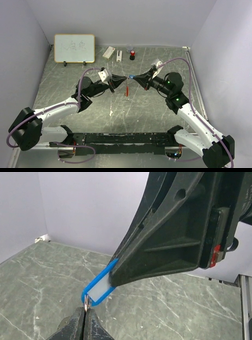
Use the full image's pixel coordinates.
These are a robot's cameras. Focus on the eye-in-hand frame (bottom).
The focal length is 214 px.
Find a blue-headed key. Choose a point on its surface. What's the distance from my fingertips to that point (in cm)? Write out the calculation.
Where the fingertips would meet: pixel (97, 315), depth ~ 14.9 cm
Blue-headed key: pixel (99, 287), depth ~ 17.0 cm
Ahead = object depth - fingertip depth = 17.0 - 14.9 = 2.1 cm
Right of the fingertips ~ 0.2 cm
Down from the fingertips ~ -2.0 cm
Total distance = sqrt(ahead**2 + right**2 + down**2) = sqrt(2.1**2 + 0.2**2 + (-2.0)**2) = 2.9 cm
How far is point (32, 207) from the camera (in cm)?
77.9
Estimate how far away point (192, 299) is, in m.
0.566
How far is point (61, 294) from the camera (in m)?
0.589
